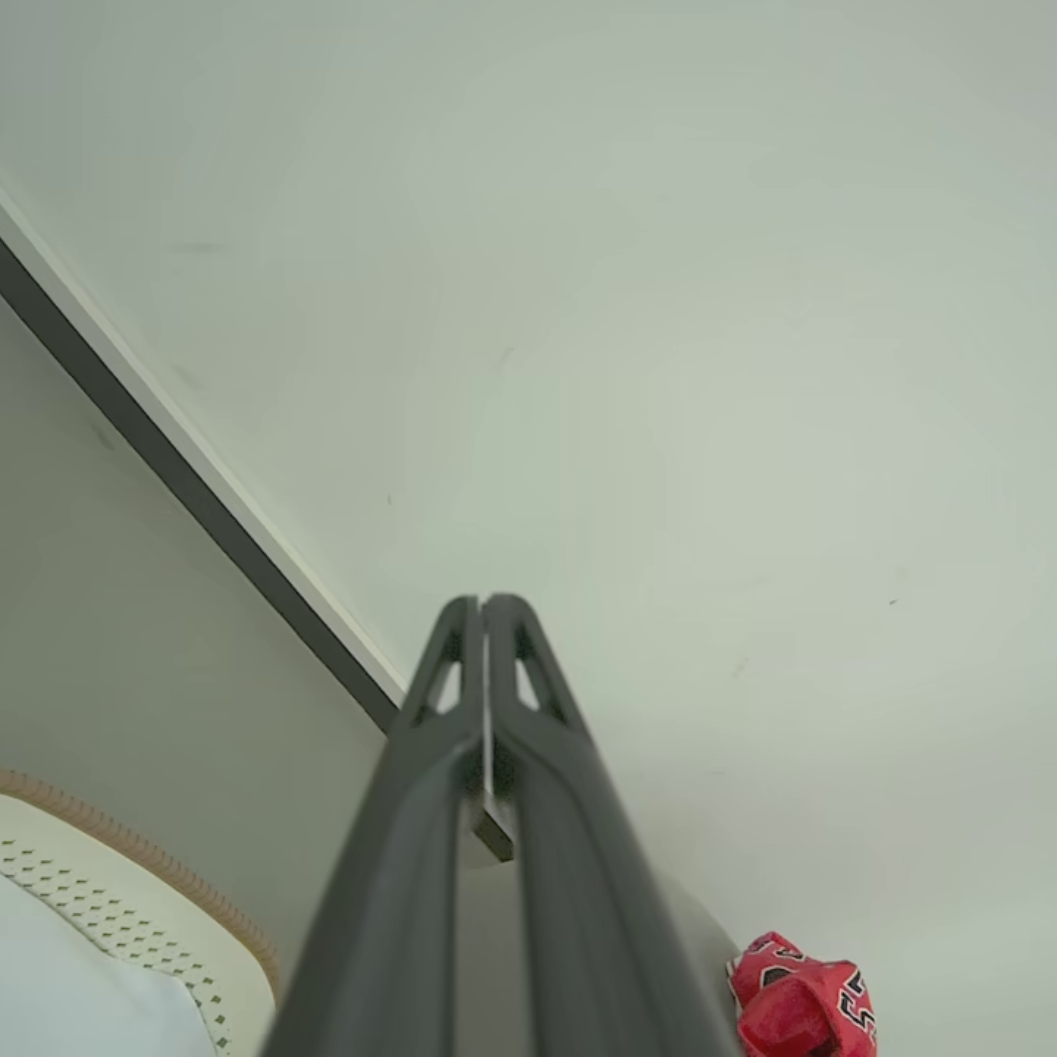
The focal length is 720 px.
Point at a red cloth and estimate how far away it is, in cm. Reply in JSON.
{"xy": [802, 996], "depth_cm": 53.4}
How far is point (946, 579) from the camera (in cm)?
68.4
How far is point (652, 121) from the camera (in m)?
0.501
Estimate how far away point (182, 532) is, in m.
0.727
